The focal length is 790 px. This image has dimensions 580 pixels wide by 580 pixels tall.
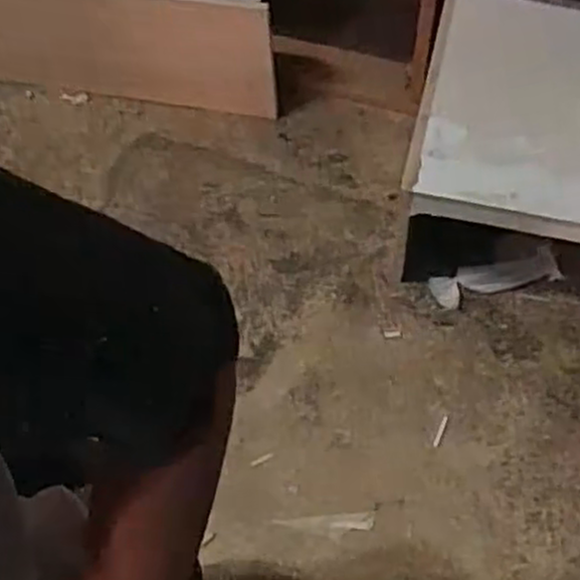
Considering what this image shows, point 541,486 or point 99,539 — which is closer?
point 99,539

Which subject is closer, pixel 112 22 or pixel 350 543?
pixel 350 543

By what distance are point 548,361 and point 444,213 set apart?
0.417 metres

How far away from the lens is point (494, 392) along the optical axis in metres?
1.399

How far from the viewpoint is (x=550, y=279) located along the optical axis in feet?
4.703

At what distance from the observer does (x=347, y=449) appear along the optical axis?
1.375 metres

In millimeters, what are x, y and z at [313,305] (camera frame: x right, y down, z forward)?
(46, 31, 1485)

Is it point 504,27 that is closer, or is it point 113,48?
point 504,27

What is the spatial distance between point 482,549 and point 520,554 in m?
0.064

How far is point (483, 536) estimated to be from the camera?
1.289m

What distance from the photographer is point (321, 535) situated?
1.302m

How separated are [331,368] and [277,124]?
1.684 feet

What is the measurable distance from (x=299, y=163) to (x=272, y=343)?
377 mm

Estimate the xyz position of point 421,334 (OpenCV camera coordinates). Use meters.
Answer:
(0.245, 0.084, 1.450)

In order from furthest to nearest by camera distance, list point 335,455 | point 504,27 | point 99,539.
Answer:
1. point 335,455
2. point 504,27
3. point 99,539

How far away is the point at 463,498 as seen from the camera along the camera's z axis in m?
1.325

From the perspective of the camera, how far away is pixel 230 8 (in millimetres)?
1428

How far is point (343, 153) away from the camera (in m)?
1.582

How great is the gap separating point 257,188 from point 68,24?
0.449 m

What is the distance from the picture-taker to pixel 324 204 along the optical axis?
5.107 ft

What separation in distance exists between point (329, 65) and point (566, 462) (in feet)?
2.934

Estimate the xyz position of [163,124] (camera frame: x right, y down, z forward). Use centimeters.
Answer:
(-25.2, -32.9, 160.5)

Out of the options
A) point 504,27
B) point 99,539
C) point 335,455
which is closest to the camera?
point 99,539
